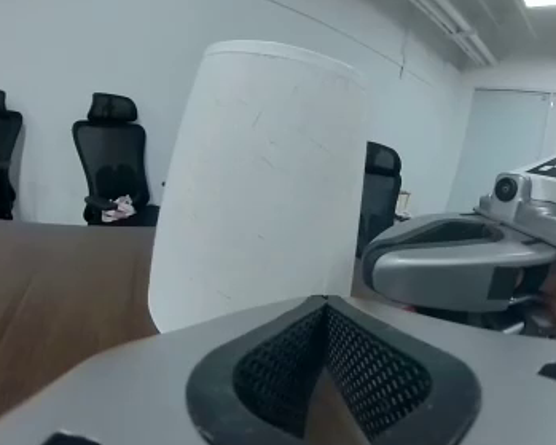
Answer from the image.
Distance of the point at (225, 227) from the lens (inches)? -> 4.5 in
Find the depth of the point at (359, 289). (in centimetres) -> 60.2 cm
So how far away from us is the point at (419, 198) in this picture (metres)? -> 2.859 m
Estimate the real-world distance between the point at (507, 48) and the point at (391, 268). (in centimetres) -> 397.8 cm
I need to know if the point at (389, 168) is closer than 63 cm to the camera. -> no
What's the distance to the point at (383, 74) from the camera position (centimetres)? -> 203.8 cm
